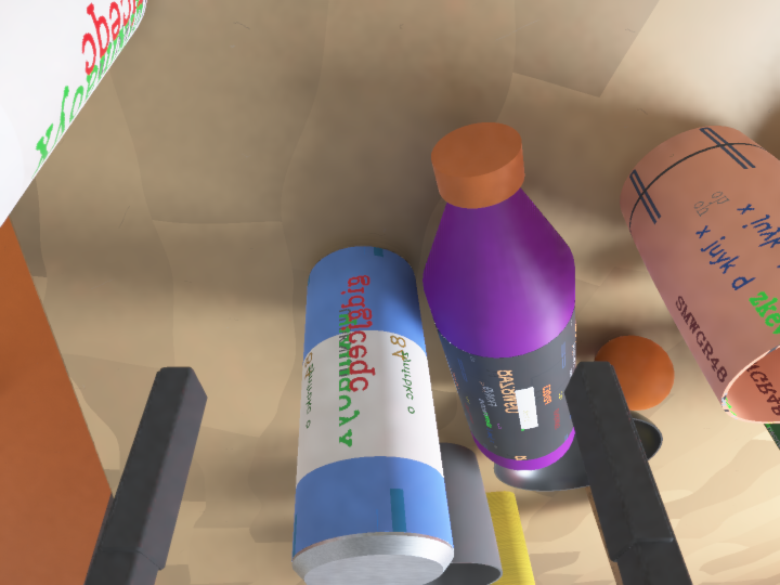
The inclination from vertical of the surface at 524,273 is 58°.
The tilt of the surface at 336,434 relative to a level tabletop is 90°.
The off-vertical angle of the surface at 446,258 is 25°.
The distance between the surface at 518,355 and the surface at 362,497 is 8.6 cm.
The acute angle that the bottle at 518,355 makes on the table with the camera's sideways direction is 75°.
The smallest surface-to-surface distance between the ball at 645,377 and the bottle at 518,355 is 1.6 cm.
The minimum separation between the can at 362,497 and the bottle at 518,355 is 0.5 cm.
